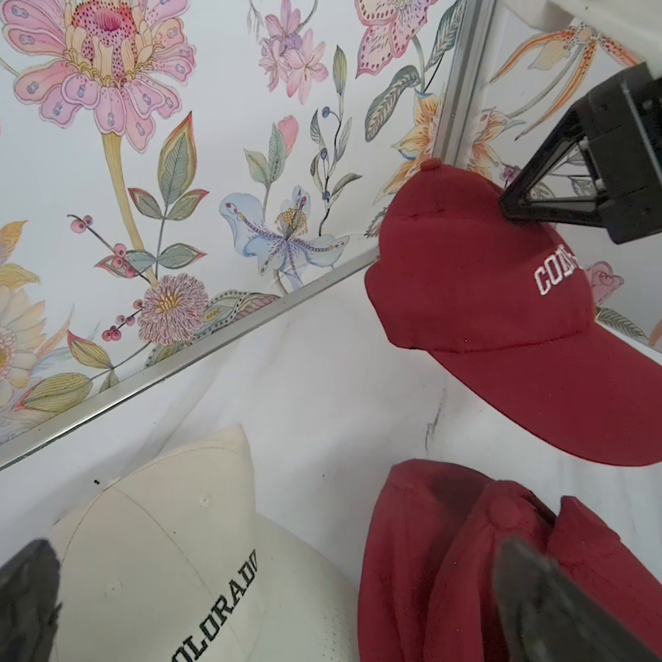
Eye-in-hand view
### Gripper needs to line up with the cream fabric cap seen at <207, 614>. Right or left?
left

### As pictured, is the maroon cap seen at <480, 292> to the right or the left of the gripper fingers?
right

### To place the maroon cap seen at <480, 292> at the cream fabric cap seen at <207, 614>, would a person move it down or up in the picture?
down

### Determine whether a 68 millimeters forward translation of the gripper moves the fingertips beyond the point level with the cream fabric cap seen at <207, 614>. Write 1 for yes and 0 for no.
0

